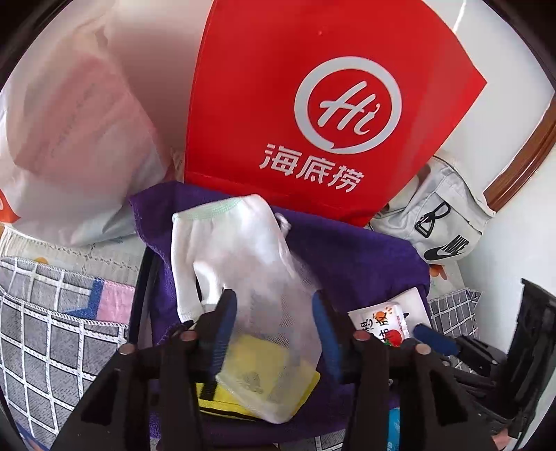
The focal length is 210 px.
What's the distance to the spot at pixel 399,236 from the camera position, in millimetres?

Looks like 276mm.

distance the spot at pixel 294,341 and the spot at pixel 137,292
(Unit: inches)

They're about 4.8in apart.

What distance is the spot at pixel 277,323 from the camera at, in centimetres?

The depth is 14.9cm.

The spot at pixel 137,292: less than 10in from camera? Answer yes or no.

yes

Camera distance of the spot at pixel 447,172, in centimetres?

It's roughly 20.2cm from the lens.

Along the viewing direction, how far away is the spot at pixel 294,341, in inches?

Maybe 5.9in.

